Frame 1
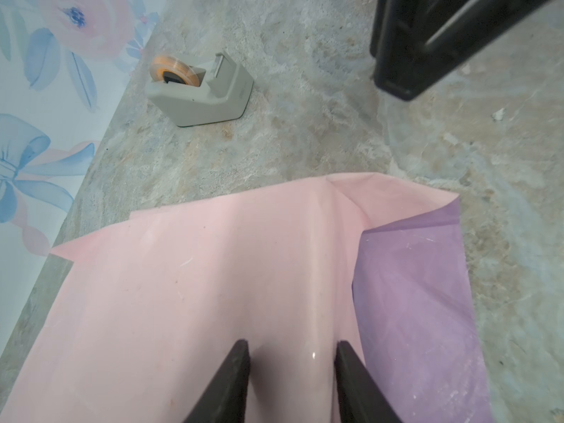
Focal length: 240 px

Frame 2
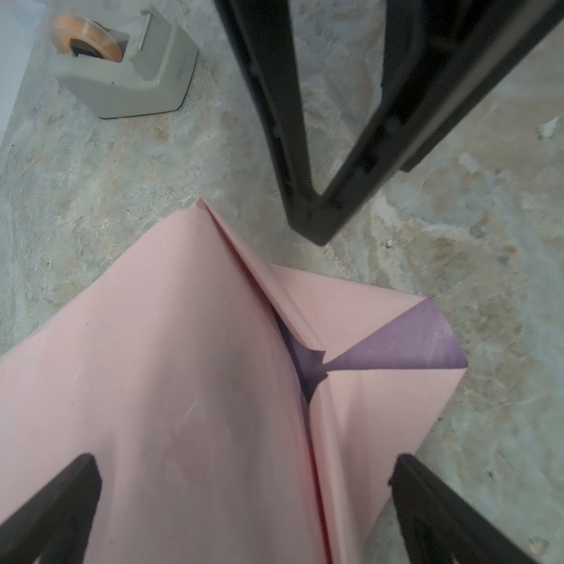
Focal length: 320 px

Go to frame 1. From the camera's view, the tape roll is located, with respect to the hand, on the left.
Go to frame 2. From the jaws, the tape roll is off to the left as seen in the photo.
